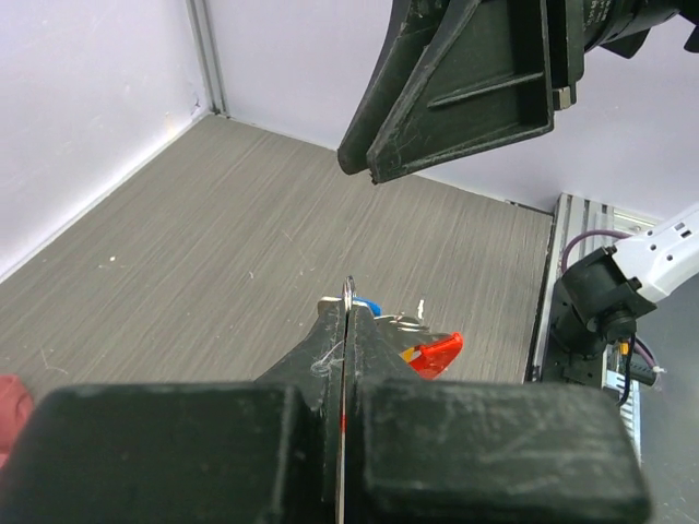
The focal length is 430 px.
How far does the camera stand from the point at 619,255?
0.46 m

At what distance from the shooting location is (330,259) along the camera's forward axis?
2.117ft

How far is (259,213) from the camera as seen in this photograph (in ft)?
2.30

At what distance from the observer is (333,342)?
106 mm

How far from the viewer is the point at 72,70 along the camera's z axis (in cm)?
61.5

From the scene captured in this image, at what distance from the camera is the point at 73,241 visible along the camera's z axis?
645 mm

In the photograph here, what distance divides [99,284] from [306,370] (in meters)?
0.61

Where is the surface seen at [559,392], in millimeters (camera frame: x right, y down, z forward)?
(17, 10, 35)

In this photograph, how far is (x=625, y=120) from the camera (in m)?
0.64

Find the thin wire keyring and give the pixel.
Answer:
[350,293]

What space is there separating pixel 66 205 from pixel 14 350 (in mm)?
251

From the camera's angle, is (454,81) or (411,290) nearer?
(454,81)

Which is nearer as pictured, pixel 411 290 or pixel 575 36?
pixel 575 36

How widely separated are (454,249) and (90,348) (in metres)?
0.53

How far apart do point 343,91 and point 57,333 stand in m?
0.60

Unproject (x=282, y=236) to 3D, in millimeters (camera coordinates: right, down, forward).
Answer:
(-105, -43, 671)

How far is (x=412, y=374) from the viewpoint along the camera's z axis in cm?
8.7

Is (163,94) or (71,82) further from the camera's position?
(163,94)
